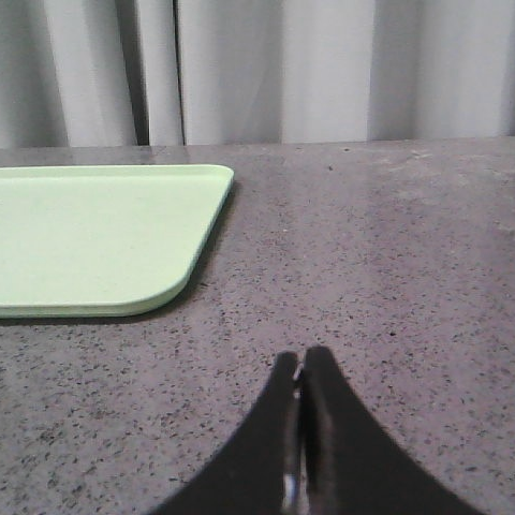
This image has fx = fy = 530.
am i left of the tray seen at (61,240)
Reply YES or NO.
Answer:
NO
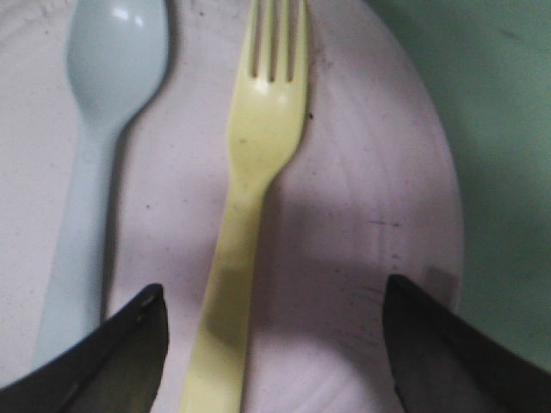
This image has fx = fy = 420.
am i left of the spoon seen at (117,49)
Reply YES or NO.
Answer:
NO
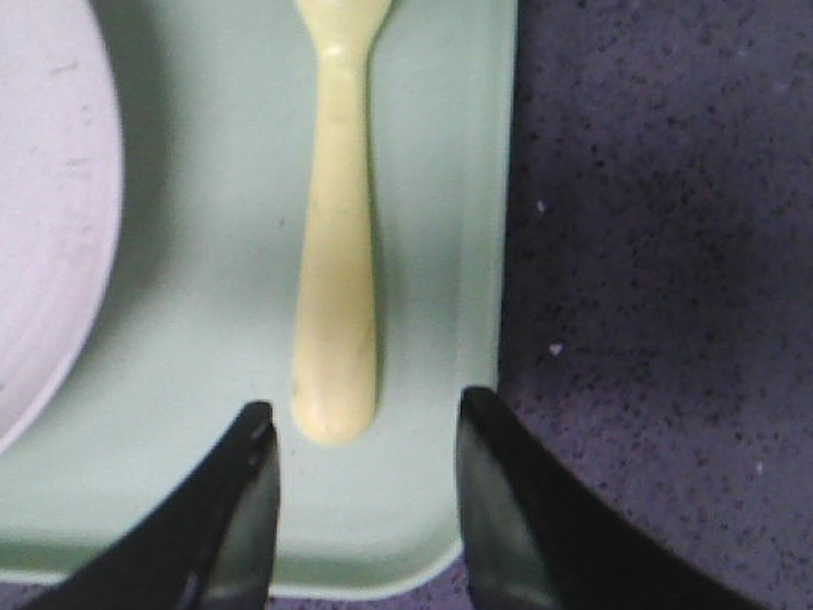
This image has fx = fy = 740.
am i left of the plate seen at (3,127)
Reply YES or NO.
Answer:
NO
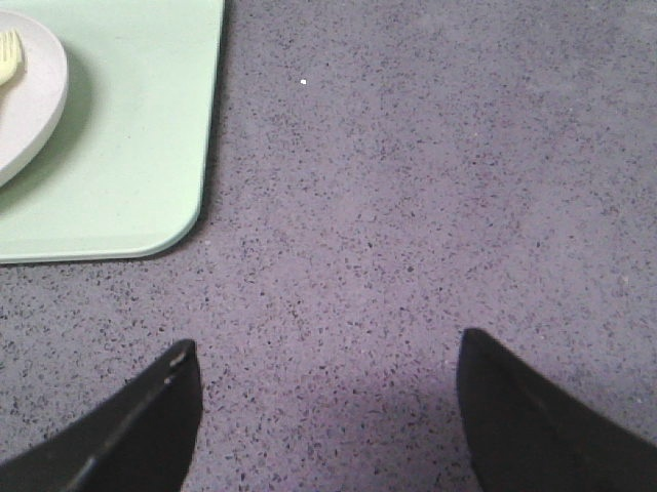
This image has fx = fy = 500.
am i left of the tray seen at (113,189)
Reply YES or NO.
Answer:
NO
